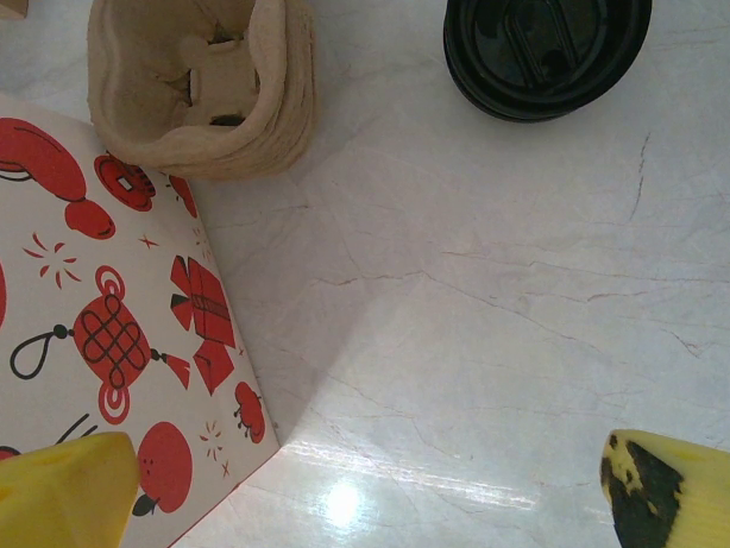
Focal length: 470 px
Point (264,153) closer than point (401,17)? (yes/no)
yes
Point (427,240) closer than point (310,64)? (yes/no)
no
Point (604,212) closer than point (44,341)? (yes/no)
no
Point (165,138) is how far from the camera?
Somewhere near 22.0 centimetres.
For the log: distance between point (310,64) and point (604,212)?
Best guess: 17.1 centimetres.
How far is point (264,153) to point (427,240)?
~10.5 centimetres
